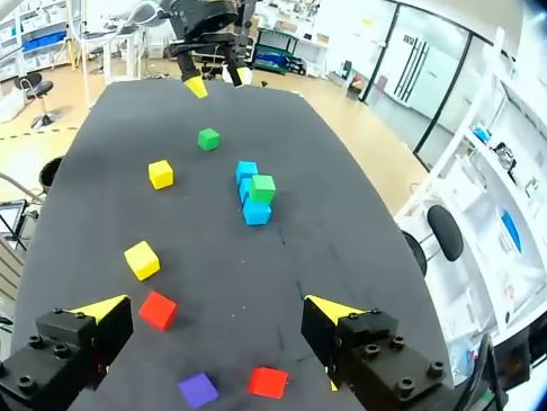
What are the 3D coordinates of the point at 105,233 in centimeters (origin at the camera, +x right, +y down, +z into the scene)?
(-22.5, 3.7, 26.1)

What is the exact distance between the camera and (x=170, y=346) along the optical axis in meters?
0.204

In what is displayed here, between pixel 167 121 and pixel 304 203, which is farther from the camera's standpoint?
pixel 167 121

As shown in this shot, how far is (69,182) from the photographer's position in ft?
0.946

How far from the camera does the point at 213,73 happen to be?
2764 millimetres

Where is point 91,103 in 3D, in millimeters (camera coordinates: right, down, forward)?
(-1804, -1120, 1759)

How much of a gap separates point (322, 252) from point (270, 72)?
412.1cm

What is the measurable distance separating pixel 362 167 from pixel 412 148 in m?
1.824

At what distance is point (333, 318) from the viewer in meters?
0.083

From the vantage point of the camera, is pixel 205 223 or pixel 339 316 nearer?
pixel 339 316

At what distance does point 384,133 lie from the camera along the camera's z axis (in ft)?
10.863

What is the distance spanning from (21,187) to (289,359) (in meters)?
0.878

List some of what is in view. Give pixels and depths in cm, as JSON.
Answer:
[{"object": "red cube", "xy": [268, 381], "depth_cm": 19.0}, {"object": "purple cube", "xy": [197, 391], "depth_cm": 16.1}]

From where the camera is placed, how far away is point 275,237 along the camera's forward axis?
1.157 feet

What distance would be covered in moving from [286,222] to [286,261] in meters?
0.073

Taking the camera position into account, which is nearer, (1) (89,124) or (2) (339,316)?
(2) (339,316)

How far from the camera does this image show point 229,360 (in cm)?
21.6

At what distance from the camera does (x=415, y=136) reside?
3311mm
